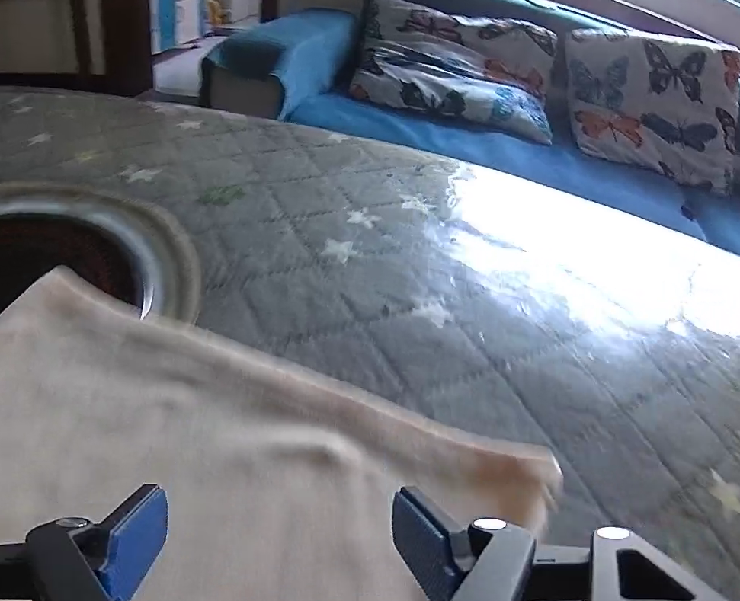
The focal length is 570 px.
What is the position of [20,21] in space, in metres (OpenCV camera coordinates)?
(-1.520, -1.347, 2.009)

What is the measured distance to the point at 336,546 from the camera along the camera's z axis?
0.634 feet

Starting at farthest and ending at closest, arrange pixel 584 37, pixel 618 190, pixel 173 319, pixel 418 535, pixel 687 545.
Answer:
pixel 584 37 > pixel 618 190 > pixel 173 319 > pixel 687 545 > pixel 418 535

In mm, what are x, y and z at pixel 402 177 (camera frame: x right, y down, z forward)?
(28, -100, 455)

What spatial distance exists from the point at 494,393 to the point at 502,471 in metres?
0.060

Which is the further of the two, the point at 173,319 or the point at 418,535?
the point at 173,319

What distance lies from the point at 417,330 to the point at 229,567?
16.6cm

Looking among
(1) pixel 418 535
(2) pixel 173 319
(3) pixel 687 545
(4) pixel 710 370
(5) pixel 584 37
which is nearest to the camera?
(1) pixel 418 535

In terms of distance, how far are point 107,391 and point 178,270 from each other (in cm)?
10.4

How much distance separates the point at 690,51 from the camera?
1.456 metres

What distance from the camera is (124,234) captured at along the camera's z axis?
34.8 cm

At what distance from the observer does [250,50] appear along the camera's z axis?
127.1 cm

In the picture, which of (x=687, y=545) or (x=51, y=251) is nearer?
(x=687, y=545)

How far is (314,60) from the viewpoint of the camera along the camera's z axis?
1.440 meters

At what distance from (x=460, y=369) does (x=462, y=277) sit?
83 mm

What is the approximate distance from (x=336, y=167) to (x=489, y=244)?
14.5 cm

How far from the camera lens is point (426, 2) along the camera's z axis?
1.711 metres

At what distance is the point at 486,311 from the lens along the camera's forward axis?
32.9 centimetres

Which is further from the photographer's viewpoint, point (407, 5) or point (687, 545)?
point (407, 5)

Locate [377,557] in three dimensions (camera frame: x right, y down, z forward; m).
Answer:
(0.005, 0.093, 0.191)

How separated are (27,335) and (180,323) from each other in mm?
84

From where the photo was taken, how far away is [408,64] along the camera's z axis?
1597 mm

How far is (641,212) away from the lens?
4.284 ft
